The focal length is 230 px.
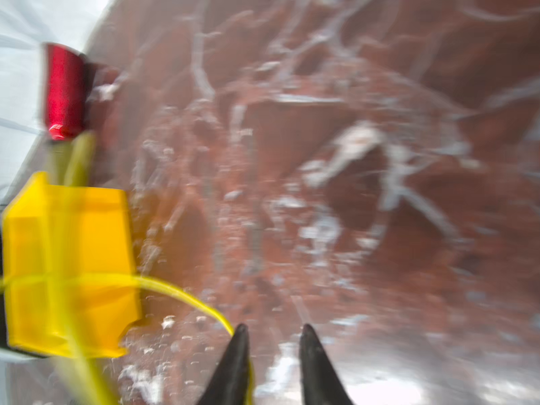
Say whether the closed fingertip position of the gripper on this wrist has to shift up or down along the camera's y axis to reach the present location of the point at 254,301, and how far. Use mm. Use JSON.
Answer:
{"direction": "down", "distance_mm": 21}

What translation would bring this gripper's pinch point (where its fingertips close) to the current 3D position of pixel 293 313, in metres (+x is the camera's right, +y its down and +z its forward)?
(0.017, 0.022, 0.065)

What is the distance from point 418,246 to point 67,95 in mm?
438

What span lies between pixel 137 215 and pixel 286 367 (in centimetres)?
21.9

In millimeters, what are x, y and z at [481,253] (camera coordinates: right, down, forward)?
(101, 23, 107)

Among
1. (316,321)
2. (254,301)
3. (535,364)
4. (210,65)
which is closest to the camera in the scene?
(535,364)

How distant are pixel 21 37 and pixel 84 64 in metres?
0.122

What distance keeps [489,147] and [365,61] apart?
78 mm

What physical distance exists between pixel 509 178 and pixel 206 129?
20.4 centimetres

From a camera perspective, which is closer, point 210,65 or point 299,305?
point 299,305

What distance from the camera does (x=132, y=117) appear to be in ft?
0.909

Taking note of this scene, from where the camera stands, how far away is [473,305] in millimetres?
108

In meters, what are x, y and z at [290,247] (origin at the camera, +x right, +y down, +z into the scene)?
(0.014, 0.030, 0.162)

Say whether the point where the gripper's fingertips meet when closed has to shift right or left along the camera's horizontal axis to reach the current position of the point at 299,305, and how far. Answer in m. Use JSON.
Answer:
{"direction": "right", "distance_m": 0.020}

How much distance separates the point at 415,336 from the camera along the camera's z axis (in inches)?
4.75

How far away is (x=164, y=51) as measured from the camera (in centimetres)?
24.6

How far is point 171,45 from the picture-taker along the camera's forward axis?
23.9 cm

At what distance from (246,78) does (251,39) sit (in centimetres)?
2.9

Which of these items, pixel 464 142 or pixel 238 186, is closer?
pixel 464 142

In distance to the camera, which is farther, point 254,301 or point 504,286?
point 254,301

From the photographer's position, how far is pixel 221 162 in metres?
0.198

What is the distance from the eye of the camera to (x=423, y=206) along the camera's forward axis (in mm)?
120

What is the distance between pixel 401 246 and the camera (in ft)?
0.411

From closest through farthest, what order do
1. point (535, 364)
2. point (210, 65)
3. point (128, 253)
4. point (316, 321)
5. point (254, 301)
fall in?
point (535, 364)
point (316, 321)
point (254, 301)
point (210, 65)
point (128, 253)

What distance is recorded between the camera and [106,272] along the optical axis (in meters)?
0.240

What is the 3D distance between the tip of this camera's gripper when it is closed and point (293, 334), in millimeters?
76

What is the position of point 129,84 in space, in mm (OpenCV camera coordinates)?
(-172, -135, 282)
